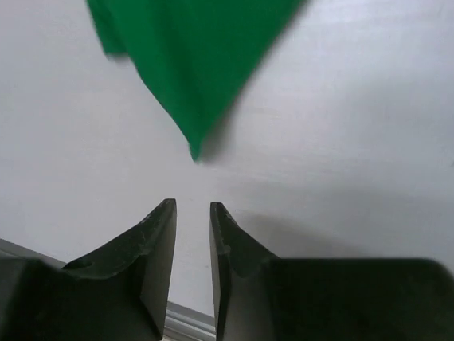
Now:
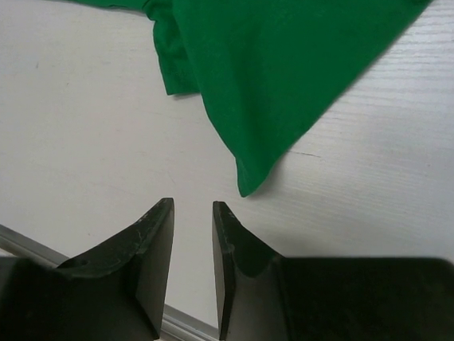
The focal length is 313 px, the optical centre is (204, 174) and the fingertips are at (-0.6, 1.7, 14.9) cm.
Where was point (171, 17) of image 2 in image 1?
out of view
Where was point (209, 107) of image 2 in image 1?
[141, 70]
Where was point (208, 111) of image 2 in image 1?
[141, 74]
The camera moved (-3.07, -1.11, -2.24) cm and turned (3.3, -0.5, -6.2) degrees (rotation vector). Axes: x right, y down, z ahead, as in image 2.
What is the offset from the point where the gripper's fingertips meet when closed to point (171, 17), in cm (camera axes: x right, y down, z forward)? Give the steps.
Same point in image 1: out of view, so can't triangulate
Depth ≈ 24.3 cm
Right of the camera = (x − centre x) × depth ÷ focal length = (171 − 204) × 24.3 ÷ 313 = -2.6 cm
Down from the camera = (y − centre y) × depth ÷ focal length = (17 − 174) × 24.3 ÷ 313 = -12.2 cm
Offset = (right, down, depth) − fingertips = (-2.6, -12.2, 24.3) − (-0.6, 1.7, 14.9) = (-2.0, -13.9, 9.4) cm
Would closing now pinch that exact spot? no
